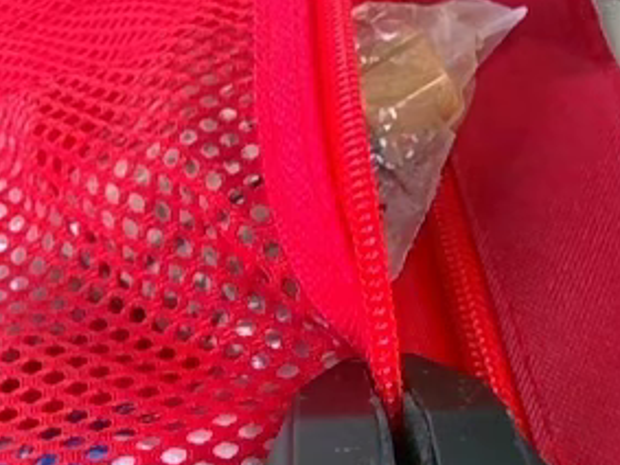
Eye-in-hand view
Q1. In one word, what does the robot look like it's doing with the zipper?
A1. Unzipping

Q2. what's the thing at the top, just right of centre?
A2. a clear plastic bag with something tan inside

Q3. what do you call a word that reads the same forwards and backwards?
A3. It's called a palindrome.

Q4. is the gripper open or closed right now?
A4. It's closed, or nearly so, on the red zipper edge.

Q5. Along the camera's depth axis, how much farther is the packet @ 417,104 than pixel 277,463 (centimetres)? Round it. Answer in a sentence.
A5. It's 6cm deeper.

